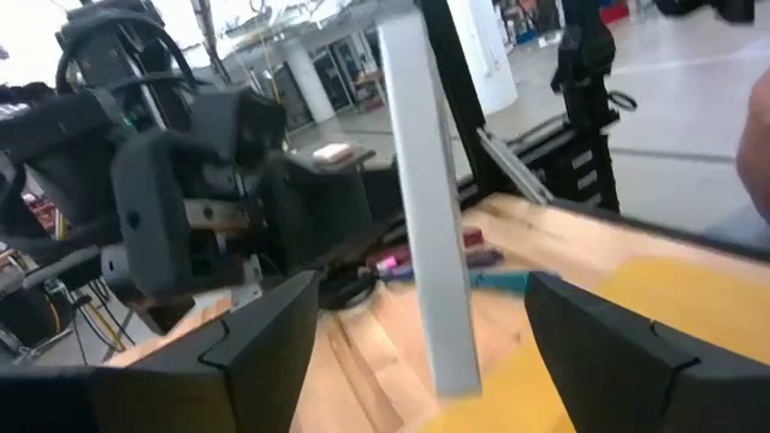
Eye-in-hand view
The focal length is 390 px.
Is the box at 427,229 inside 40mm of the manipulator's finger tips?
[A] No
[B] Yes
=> B
